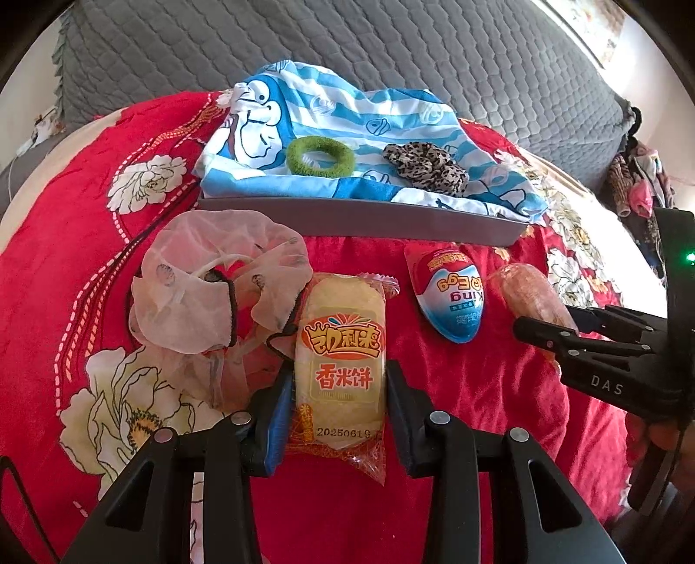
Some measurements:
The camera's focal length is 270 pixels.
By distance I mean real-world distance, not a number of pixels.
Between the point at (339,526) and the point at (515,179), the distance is 33.0 centimeters.
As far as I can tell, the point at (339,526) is 9.9 centimeters from the camera.
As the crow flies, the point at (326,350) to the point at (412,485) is 9.1 centimeters.
